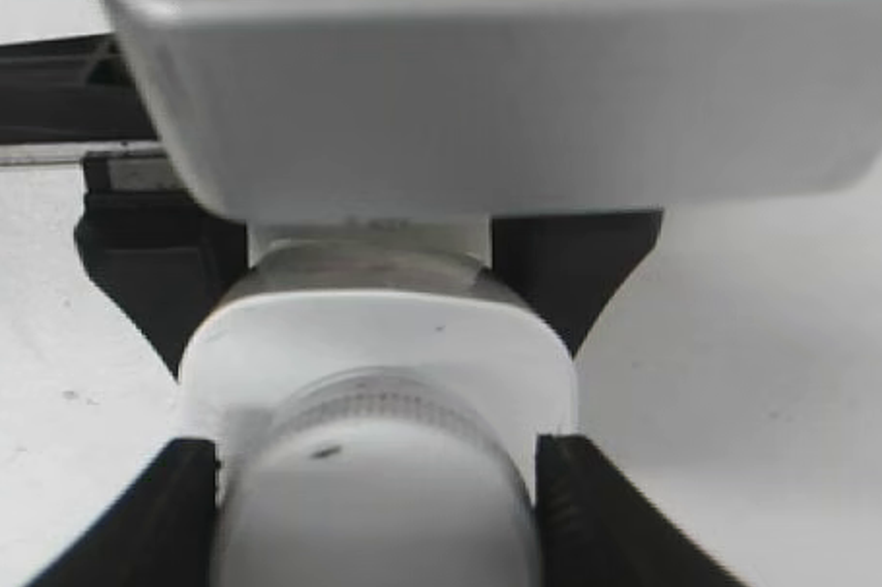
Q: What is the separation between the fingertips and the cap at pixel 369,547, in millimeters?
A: around 18 mm
